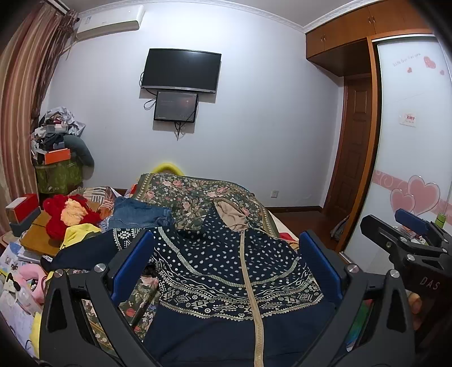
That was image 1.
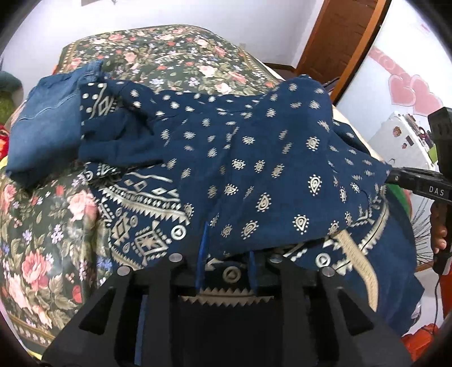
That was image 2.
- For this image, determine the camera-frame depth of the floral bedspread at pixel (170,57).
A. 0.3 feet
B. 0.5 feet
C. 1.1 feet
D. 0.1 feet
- C
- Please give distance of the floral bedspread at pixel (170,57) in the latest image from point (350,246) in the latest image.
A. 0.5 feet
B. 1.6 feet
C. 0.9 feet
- B
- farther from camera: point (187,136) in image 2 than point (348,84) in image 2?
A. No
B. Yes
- A
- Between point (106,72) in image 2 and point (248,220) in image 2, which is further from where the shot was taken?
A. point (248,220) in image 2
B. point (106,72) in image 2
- B
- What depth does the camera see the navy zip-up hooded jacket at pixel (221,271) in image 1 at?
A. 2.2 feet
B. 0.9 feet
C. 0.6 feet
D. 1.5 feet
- D
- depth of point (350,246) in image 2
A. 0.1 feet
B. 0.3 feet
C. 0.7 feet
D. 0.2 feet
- B
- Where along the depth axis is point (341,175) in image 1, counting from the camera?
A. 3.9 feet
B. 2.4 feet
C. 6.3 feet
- C
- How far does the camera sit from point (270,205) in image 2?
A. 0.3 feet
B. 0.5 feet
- A
